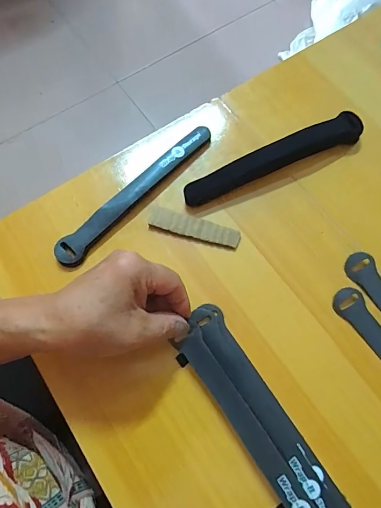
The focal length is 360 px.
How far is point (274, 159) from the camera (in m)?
0.345
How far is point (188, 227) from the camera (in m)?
0.335
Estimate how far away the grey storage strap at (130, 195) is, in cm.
34.8
